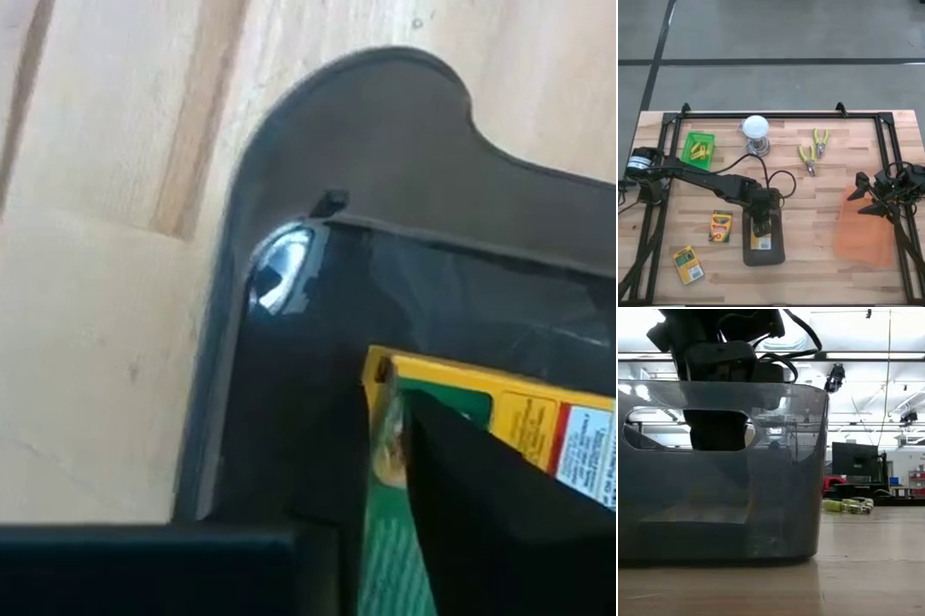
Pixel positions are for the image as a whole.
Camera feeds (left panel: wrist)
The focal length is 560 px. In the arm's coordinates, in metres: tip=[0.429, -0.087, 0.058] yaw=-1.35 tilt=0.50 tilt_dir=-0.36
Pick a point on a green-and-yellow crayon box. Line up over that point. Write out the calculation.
Green-and-yellow crayon box: at (534, 434)
Spot straight below the gripper: (324, 392)
Offset right in the picture ≈ 0.036 m
Offset up in the picture ≈ -0.008 m
Picture right, in the arm's axes = (cos(yaw), sin(yaw)) = (cos(-1.35), sin(-1.35)) = (0.219, -0.976)
Picture up, in the arm's axes = (-sin(yaw), cos(yaw)) = (0.976, 0.219)
Move = offset right * picture right + offset up * picture up = 0.036 * (0.219, -0.976) + (-0.008) * (0.976, 0.219) = (0.000, -0.037) m
Target = tip + move = (0.429, -0.087) + (0.000, -0.037) = (0.429, -0.124) m
Length of the move = sqrt(0.000^2 + (-0.037)^2) = 0.037 m
Lined up to begin with (within 0.02 m)? 0.037 >= 0.02, so no
